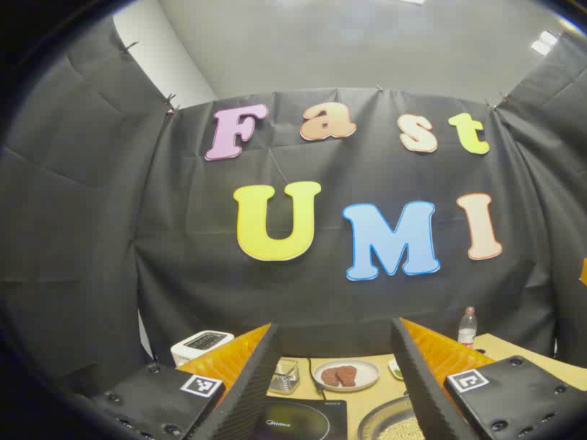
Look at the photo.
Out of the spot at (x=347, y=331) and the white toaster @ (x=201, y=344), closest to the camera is the white toaster @ (x=201, y=344).
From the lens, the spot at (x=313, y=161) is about 98.0 cm away.
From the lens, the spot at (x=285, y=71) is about 217.1 cm away.
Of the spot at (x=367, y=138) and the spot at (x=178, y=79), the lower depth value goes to the spot at (x=367, y=138).
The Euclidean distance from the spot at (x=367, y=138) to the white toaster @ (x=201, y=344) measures 112.6 cm.
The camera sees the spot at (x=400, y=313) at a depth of 73.6 cm.
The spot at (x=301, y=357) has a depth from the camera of 77.7 cm.
